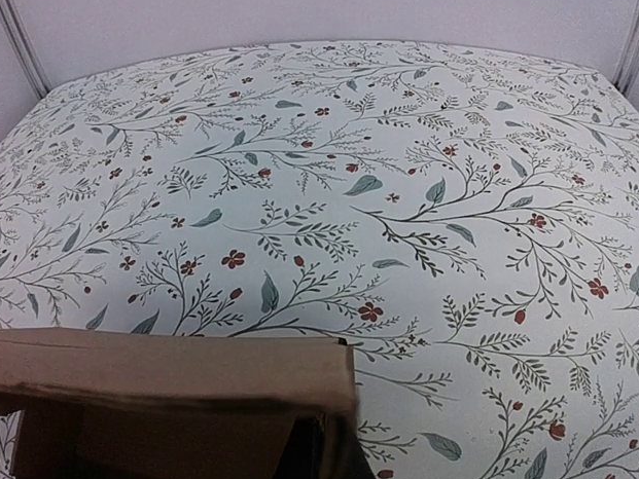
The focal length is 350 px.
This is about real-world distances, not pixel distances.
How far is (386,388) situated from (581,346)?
0.457 feet

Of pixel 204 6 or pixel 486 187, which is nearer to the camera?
pixel 486 187

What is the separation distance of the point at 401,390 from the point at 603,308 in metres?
0.17

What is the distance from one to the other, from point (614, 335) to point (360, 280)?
0.20 metres

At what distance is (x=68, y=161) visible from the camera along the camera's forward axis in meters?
0.36

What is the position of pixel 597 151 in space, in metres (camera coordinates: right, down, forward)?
(0.317, -0.099, 0.304)

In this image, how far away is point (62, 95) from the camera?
1.732 feet

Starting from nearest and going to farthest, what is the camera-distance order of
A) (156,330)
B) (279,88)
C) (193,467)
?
(193,467) → (156,330) → (279,88)

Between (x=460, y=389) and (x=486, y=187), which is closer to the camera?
(x=460, y=389)

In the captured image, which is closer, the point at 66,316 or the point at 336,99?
the point at 66,316

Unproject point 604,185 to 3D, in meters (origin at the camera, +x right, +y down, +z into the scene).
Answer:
(0.289, -0.054, 0.271)

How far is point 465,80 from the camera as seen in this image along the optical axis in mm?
400

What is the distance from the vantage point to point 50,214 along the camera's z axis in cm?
30.4

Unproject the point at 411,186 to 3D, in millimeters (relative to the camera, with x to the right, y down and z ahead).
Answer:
(76, -44, 283)

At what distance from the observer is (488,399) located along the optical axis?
0.572 ft

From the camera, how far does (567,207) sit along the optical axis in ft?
0.84

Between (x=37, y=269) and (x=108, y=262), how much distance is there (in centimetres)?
9.2

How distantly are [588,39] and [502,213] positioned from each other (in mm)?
481

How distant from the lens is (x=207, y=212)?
0.28 metres

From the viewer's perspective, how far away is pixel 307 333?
0.21 meters

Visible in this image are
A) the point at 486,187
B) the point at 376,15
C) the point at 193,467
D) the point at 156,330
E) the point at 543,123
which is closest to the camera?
the point at 193,467

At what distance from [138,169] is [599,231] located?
45.0cm

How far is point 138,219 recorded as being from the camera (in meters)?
0.28
